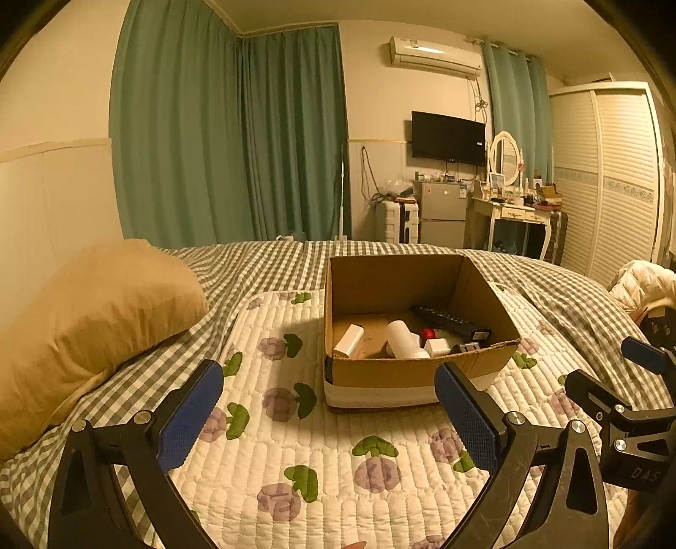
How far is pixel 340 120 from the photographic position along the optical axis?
194.7 centimetres

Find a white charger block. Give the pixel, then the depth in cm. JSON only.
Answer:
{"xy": [349, 341], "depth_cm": 32.8}

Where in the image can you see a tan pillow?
(93, 304)

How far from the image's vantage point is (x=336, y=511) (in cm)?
16.9

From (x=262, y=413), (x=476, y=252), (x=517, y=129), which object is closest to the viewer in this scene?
(x=262, y=413)

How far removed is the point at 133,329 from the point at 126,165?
3.176ft

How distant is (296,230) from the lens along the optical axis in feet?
7.753

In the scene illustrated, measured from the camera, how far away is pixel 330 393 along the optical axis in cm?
25.8

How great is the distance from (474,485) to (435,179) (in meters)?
2.080

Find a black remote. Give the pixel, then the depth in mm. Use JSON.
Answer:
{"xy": [450, 320], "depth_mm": 324}

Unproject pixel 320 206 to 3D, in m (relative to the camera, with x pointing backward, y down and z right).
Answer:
(-2.296, -0.759, -0.061)

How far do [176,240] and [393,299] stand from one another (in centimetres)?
124.2

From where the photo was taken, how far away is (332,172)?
85.25 inches

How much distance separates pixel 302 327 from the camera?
0.403 m

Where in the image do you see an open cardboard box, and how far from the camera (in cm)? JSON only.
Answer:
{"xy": [406, 374], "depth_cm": 23.1}

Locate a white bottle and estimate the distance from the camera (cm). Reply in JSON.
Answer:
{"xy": [402, 338], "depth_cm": 31.3}

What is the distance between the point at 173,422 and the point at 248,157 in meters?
2.418

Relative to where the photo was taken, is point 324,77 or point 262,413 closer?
point 262,413

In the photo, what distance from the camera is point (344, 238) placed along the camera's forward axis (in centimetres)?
226.4

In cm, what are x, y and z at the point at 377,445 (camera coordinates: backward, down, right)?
(-23.9, 16.6, 5.4)

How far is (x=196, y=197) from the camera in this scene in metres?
1.326

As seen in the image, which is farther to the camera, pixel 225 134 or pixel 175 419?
pixel 225 134
